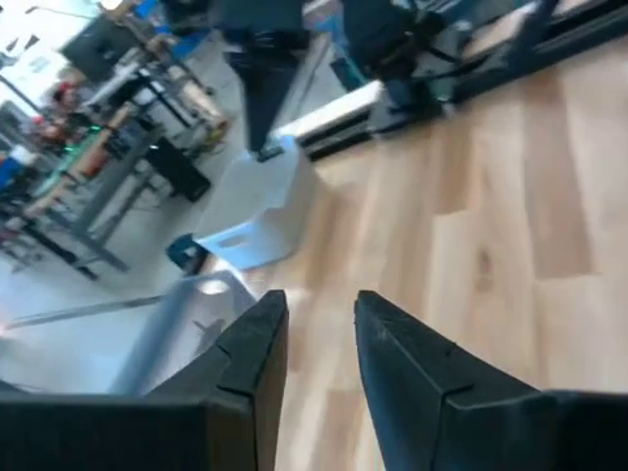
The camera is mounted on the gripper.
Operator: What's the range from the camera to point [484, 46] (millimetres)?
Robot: approximately 639 millimetres
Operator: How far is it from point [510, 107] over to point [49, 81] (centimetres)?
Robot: approximately 554.3 centimetres
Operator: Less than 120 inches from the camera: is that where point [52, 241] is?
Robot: nope
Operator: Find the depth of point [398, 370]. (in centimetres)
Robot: approximately 7.7 centimetres
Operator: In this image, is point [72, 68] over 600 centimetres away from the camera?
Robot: nope
